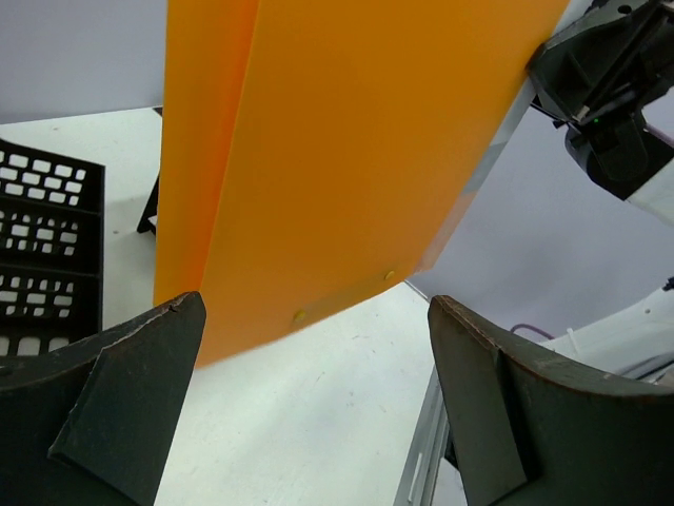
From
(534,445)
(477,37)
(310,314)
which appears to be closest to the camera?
(534,445)

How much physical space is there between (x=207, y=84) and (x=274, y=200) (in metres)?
0.06

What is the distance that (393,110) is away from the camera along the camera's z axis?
17.5 centimetres

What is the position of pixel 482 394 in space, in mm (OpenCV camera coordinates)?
(36, 33, 97)

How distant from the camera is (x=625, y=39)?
0.26 meters

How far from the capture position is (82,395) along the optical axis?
0.08 m

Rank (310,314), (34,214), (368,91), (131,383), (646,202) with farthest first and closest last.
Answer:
(34,214) → (646,202) → (310,314) → (368,91) → (131,383)

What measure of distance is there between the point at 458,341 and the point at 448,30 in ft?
0.41

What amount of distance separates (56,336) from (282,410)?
0.831 ft

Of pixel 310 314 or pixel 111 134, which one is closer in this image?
pixel 310 314

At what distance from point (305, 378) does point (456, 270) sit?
1.503 ft

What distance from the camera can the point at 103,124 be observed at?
2.187 feet

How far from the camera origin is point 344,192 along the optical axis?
193 millimetres

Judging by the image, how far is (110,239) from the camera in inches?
20.47

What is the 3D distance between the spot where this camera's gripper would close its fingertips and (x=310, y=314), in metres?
0.12

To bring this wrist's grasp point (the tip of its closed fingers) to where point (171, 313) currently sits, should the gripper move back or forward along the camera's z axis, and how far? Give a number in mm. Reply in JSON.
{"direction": "back", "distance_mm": 27}

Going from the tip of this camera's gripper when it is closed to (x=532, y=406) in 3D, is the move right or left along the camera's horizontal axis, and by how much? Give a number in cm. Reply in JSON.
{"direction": "right", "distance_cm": 4.2}

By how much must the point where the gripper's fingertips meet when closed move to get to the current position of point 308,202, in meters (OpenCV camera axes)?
(-0.004, -0.040, 0.030)

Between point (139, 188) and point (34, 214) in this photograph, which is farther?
point (139, 188)

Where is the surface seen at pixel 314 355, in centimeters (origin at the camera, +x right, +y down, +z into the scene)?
(-2.0, 13.7, 57.7)

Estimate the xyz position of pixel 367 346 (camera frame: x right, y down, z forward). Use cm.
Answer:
(6.0, 14.0, 65.0)

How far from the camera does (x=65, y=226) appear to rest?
44.0cm

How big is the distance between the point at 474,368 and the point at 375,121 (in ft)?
0.36

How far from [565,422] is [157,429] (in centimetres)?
9.9

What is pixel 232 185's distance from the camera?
0.471 feet

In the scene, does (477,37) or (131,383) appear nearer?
(131,383)

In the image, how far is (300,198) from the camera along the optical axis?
175mm
